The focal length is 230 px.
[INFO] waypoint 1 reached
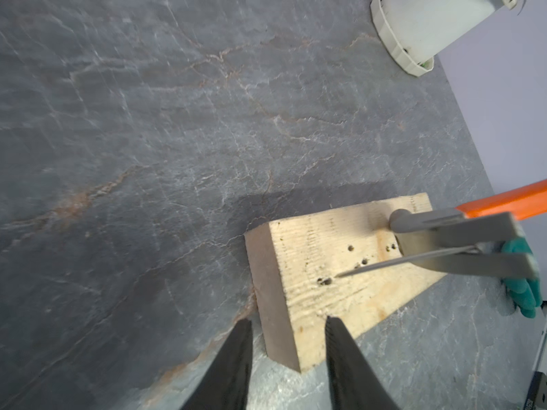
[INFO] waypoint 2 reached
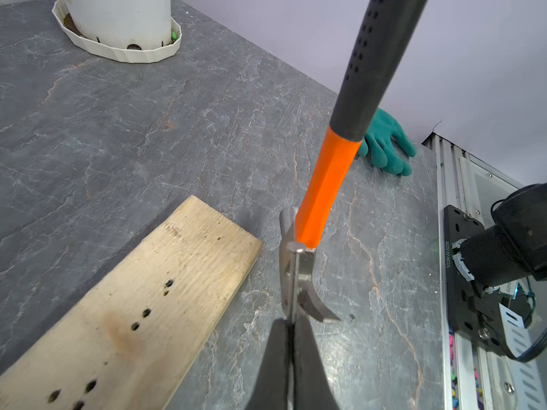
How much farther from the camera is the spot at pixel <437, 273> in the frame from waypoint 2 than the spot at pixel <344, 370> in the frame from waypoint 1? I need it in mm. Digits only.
227

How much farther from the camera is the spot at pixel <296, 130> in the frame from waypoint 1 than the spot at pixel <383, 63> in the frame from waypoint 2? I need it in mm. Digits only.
151

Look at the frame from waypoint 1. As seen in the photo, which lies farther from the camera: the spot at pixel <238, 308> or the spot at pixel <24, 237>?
spot at pixel <238, 308>

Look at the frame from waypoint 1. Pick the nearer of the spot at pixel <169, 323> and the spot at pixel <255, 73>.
spot at pixel <169, 323>

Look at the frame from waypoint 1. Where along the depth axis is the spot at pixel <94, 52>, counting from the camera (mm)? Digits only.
151

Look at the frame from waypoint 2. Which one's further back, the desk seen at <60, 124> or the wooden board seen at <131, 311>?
desk

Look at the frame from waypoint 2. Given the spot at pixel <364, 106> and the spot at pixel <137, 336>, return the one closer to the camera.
spot at pixel <364, 106>

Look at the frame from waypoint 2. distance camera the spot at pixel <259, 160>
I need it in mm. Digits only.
317

